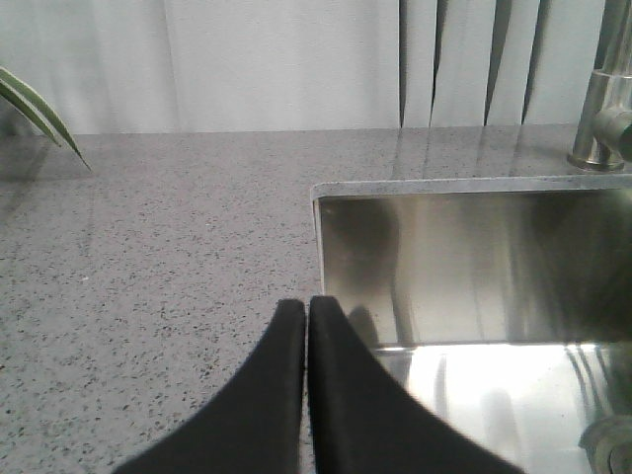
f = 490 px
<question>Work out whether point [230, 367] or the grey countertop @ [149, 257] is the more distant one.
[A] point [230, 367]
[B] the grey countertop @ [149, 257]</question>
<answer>[B] the grey countertop @ [149, 257]</answer>
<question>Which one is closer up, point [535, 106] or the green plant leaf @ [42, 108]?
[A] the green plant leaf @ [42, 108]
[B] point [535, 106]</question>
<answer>[A] the green plant leaf @ [42, 108]</answer>
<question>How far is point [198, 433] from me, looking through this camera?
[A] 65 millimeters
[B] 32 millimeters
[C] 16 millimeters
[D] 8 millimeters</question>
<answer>[A] 65 millimeters</answer>
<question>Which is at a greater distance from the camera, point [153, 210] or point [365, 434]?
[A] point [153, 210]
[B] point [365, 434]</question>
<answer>[A] point [153, 210]</answer>
